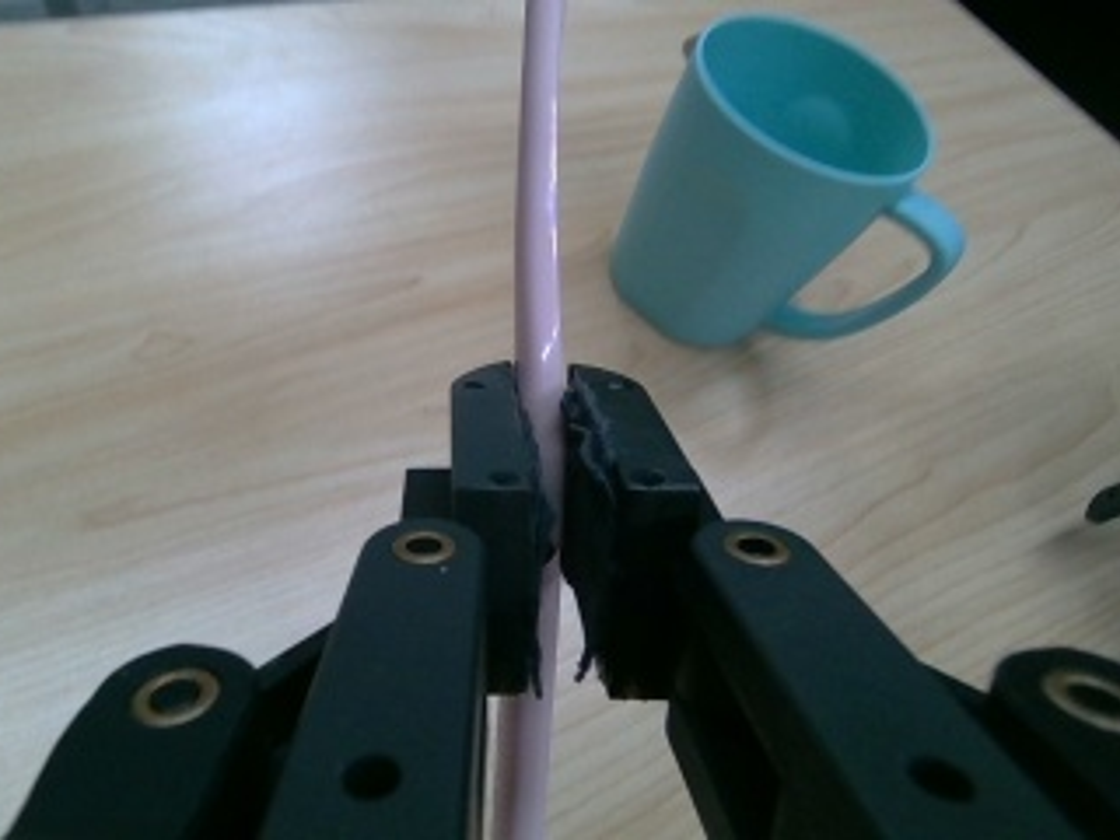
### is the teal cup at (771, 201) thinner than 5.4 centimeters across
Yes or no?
no

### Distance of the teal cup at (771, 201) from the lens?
24.5 centimeters

